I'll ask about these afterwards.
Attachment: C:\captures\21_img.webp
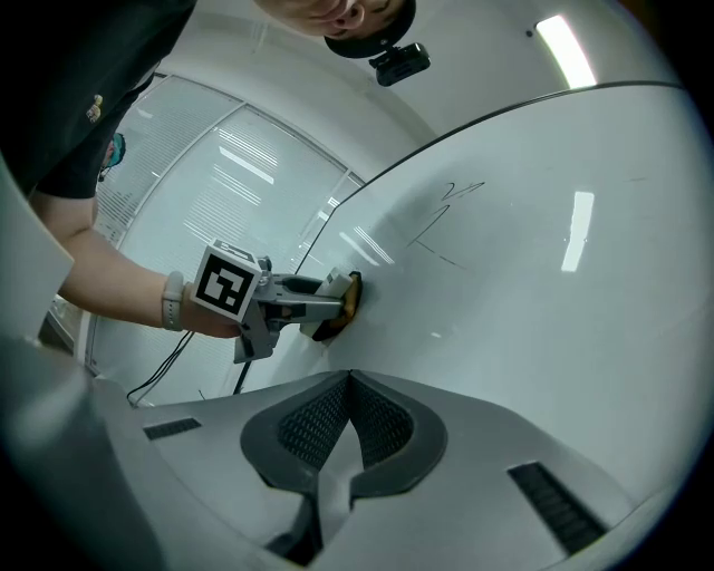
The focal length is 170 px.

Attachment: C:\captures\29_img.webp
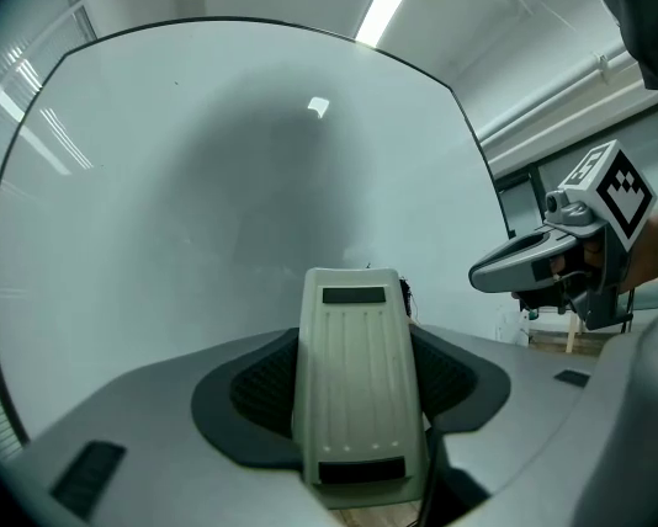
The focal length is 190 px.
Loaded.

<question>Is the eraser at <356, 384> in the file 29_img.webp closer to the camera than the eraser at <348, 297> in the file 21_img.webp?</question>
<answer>Yes.</answer>
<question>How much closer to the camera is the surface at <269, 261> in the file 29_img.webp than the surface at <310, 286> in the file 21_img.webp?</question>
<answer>6.1 centimetres.</answer>
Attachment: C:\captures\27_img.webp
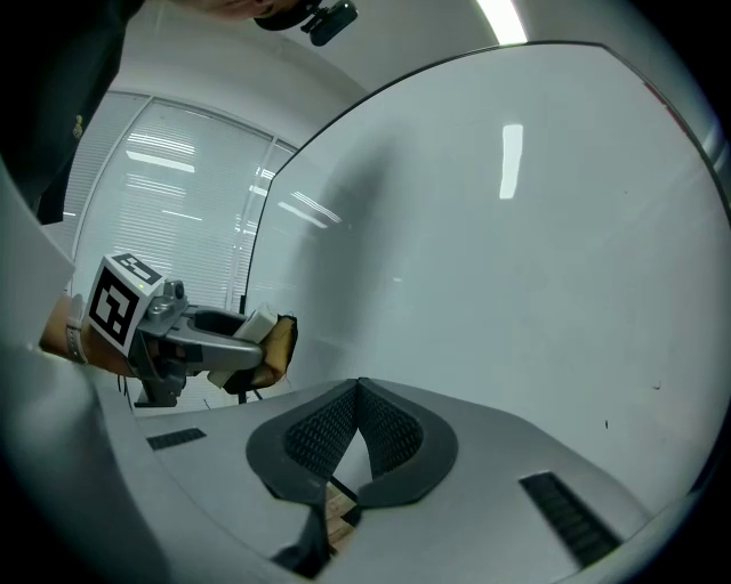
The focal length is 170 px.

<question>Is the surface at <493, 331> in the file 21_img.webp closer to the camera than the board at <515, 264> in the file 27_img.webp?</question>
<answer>Yes.</answer>
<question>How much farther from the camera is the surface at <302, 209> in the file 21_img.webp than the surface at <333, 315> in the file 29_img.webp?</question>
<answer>77.9 centimetres.</answer>
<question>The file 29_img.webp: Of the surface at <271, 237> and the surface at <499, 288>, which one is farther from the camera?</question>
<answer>The surface at <271, 237>.</answer>
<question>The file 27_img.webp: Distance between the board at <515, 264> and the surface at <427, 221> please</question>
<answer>11.0 centimetres.</answer>
